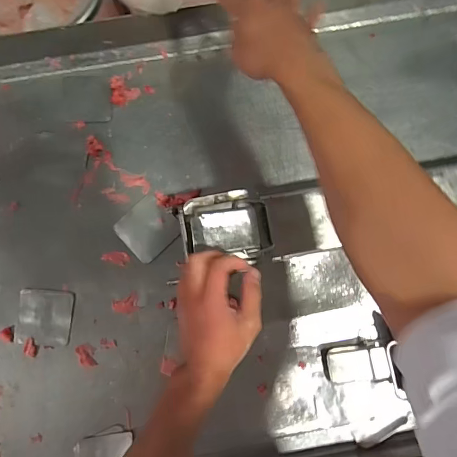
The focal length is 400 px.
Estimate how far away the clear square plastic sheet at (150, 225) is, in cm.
65.4
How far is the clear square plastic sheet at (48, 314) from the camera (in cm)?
63.5
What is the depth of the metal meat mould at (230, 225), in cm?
52.3
